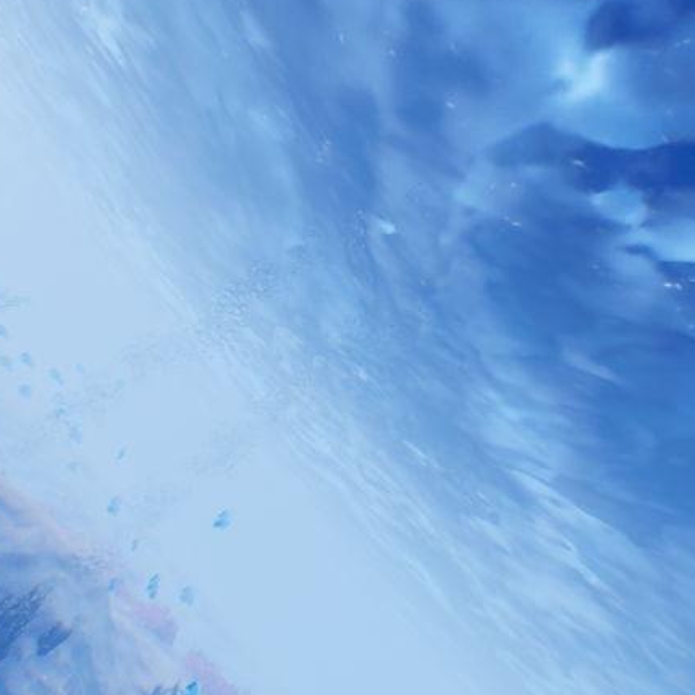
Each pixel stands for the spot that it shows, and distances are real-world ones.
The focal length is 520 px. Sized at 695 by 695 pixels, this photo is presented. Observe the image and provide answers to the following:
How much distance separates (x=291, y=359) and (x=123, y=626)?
16385 mm

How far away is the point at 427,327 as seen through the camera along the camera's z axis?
1601 cm

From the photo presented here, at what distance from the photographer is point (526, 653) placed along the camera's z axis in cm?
3161

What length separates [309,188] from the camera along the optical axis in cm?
1601

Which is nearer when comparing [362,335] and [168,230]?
[362,335]

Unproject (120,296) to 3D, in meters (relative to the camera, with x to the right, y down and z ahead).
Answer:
(-31.51, -7.69, 75.41)

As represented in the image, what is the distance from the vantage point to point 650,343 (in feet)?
32.1

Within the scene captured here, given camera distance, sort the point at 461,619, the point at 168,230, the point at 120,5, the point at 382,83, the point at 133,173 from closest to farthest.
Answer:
the point at 382,83
the point at 120,5
the point at 133,173
the point at 168,230
the point at 461,619

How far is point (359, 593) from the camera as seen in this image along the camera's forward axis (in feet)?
265

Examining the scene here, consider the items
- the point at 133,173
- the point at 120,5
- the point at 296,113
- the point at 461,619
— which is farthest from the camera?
the point at 461,619

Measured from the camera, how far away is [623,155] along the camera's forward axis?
7687mm

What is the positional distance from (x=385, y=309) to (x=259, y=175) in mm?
6582

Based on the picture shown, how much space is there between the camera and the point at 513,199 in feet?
32.9

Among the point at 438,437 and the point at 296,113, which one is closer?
the point at 296,113

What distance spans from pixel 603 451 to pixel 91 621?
12464 millimetres

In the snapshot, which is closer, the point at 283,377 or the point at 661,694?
the point at 661,694

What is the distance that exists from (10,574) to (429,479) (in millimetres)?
17791

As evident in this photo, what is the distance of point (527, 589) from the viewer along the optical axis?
24.3 metres

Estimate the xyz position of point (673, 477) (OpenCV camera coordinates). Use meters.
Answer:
(7.62, 2.98, 11.87)

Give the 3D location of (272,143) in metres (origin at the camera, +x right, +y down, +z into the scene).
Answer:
(-2.34, -6.52, 15.96)

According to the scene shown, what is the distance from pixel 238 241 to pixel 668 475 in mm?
19249

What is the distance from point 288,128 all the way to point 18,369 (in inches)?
1815

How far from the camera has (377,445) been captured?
91.3 feet
